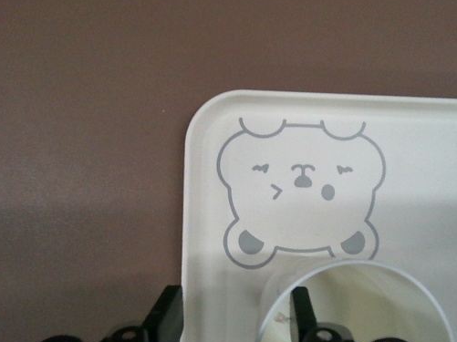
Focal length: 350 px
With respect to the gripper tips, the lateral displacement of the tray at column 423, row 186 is 0.114 metres to the right.
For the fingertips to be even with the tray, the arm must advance 0.060 metres.
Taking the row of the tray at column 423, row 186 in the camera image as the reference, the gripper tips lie below it.
